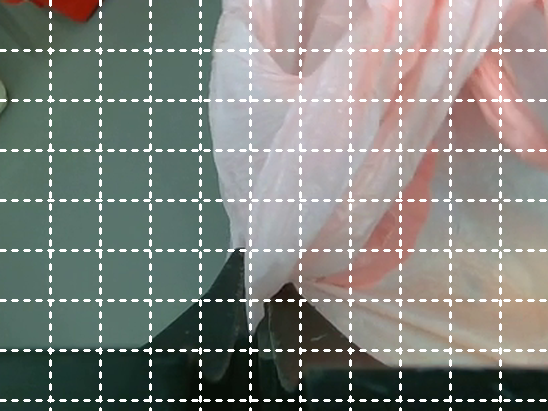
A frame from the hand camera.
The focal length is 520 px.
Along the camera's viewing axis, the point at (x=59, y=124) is 39.5 centimetres out.
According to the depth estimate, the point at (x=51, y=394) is 3.2 centimetres from the camera.
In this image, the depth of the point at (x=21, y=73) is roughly 41.9 centimetres.
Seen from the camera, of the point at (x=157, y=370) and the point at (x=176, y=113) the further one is the point at (x=176, y=113).
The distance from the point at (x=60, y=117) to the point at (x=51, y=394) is 40.2 centimetres.
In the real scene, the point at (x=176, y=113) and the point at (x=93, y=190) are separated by 8.4 centimetres, point to point.
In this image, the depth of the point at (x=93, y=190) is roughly 37.2 centimetres.
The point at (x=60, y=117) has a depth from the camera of 39.5 centimetres.
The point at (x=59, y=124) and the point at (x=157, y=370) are 40.2 centimetres apart.
